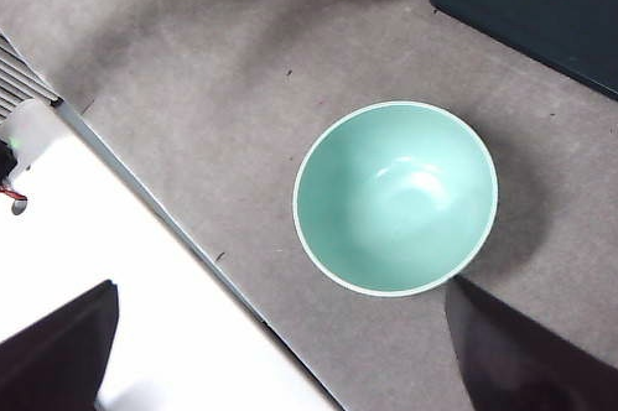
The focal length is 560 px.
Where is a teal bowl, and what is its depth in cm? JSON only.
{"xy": [394, 203], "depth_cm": 37.6}
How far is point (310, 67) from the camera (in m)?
0.451
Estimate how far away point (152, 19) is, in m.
0.549
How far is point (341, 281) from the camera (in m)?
0.320
